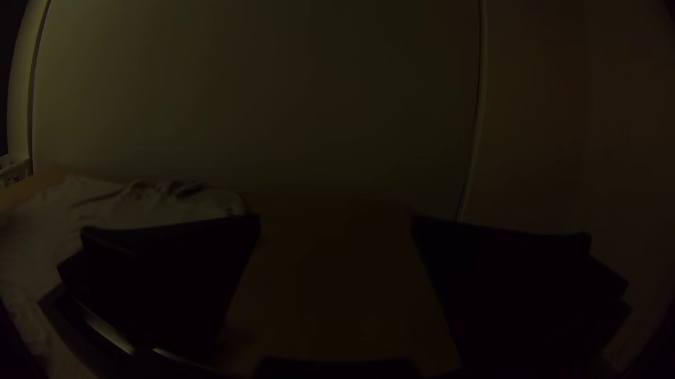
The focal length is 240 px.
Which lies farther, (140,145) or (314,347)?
(140,145)

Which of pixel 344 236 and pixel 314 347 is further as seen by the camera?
pixel 344 236

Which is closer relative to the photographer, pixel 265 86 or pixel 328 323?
pixel 328 323

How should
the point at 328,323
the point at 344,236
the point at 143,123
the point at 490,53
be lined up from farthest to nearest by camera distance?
1. the point at 490,53
2. the point at 143,123
3. the point at 344,236
4. the point at 328,323

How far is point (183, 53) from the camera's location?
0.473 metres

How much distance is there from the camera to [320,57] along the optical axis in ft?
1.761

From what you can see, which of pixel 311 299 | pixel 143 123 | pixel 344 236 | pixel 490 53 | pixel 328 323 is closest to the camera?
pixel 328 323

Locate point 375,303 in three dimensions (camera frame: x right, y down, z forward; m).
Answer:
(0.045, 0.167, 0.242)

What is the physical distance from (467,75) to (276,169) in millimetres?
598

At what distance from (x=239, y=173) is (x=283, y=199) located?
0.136 m

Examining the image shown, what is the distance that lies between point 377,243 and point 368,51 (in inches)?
17.39

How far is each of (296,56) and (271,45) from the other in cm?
6.6

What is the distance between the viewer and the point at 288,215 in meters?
0.448

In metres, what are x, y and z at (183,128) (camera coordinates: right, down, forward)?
(-0.380, -0.080, 0.514)

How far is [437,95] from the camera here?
60.6 cm

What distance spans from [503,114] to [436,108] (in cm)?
25.3

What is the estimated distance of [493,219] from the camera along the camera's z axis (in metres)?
0.698

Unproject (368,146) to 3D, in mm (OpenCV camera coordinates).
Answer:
(81, -35, 601)

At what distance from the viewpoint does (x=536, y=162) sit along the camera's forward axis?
0.638 metres

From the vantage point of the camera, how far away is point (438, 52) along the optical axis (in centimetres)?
58.1

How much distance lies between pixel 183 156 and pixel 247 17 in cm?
38.0

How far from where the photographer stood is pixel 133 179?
51.2 cm

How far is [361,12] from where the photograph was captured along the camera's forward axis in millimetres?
526
